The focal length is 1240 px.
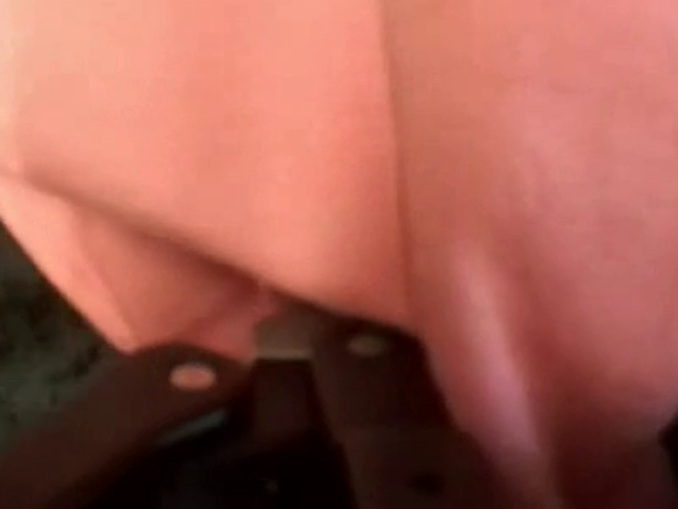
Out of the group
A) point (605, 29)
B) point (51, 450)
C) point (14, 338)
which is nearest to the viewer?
point (51, 450)

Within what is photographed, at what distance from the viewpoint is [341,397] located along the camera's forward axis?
4.72 inches

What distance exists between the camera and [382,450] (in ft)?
0.34

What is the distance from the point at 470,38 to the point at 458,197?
0.02 metres

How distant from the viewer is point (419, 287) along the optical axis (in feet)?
0.44

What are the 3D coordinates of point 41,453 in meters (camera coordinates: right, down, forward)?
(-0.026, 0.017, 0.108)

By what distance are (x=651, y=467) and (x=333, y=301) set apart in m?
0.04

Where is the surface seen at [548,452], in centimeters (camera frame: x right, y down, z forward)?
(2.1, 2.0, 13.2)

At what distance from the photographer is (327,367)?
0.13 metres

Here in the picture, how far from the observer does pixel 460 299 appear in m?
0.13

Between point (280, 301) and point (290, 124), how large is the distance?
0.02 metres

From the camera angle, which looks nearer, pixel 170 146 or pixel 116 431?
pixel 116 431

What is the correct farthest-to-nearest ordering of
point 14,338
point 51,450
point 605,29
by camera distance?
point 14,338 > point 605,29 > point 51,450

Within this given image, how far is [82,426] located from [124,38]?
54 mm

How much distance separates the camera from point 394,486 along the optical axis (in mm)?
100

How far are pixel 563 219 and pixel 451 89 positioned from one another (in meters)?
0.02

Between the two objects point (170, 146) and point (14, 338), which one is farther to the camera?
point (14, 338)

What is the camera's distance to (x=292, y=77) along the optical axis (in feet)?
0.47

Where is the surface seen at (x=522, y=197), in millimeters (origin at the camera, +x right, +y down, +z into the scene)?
(19, -6, 130)

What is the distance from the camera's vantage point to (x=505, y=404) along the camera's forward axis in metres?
0.13

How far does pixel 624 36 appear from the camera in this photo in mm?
129
